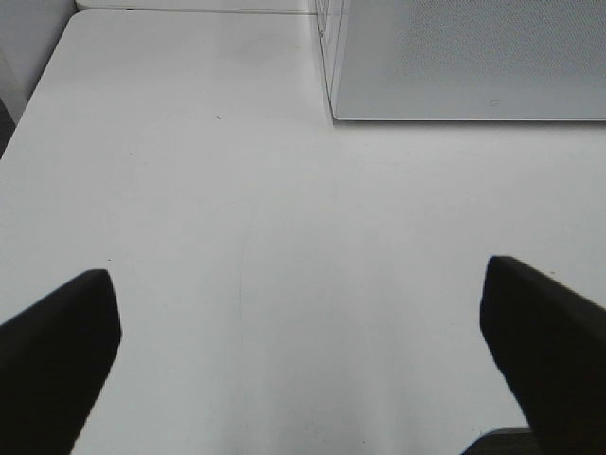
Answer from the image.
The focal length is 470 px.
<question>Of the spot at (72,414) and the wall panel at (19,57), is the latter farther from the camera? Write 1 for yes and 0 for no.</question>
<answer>1</answer>
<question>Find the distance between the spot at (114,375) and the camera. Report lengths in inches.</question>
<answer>about 14.0 inches</answer>
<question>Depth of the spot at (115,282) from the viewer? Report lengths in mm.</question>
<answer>about 406 millimetres</answer>
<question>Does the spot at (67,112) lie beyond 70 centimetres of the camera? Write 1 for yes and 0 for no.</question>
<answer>0</answer>
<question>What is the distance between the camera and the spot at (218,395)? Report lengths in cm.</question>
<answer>about 35.1 centimetres</answer>
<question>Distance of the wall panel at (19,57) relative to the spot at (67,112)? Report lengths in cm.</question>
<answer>about 8.6 centimetres</answer>
